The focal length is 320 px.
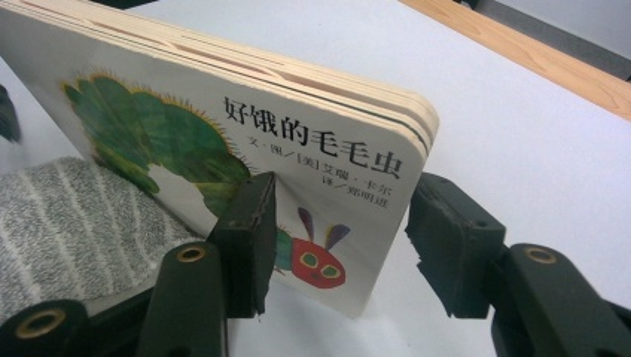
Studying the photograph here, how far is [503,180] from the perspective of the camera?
219 mm

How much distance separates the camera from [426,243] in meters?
0.088

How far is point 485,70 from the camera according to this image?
0.975 ft

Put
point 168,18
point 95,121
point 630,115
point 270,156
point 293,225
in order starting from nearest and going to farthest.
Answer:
point 270,156, point 293,225, point 95,121, point 630,115, point 168,18

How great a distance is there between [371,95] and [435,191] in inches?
1.32

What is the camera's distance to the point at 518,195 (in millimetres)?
211

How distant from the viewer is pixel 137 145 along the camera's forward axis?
0.482 feet

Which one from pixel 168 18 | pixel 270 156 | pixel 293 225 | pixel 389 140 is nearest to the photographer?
pixel 389 140

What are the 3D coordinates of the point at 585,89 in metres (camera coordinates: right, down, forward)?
(0.259, -0.084, 0.307)

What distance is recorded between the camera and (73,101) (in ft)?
0.483

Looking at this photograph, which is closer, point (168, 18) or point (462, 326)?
point (462, 326)

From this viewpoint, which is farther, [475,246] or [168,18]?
[168,18]

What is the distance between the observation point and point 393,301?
0.557 feet

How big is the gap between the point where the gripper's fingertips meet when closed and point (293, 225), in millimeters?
20

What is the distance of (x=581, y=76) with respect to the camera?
0.319m

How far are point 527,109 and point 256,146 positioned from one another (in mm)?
263

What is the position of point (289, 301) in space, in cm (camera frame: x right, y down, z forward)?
(-1.3, 6.5, 17.0)

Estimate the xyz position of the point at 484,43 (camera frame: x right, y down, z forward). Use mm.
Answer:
(185, -146, 350)

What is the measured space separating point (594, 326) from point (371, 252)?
5.8 centimetres

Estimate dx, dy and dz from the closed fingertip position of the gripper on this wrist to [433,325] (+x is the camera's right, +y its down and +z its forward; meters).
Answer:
(0.051, 0.068, 0.050)

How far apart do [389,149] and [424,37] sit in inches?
12.26

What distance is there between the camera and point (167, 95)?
3.71 inches

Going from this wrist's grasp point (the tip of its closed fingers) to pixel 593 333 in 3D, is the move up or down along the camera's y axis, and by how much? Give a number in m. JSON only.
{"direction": "down", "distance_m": 0.017}

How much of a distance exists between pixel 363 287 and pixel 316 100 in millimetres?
87

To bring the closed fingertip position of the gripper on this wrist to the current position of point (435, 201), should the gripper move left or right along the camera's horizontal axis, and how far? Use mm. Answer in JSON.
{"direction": "right", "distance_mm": 23}

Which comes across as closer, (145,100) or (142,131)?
(145,100)

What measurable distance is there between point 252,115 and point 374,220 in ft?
0.142
